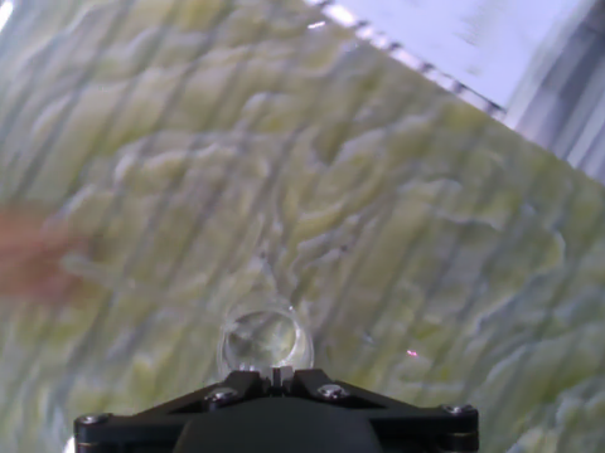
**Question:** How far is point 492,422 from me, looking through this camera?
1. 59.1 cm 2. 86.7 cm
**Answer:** 1.

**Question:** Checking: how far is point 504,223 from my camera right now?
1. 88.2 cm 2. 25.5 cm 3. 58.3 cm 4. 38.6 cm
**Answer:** 3.

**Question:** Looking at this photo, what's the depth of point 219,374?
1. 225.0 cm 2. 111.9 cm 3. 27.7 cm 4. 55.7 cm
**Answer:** 4.

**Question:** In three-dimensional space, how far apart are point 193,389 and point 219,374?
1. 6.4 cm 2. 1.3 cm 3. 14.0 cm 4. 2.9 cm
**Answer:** 4.

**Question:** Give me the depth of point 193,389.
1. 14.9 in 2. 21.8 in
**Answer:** 2.

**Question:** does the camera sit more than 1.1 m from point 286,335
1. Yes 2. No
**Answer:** 2.

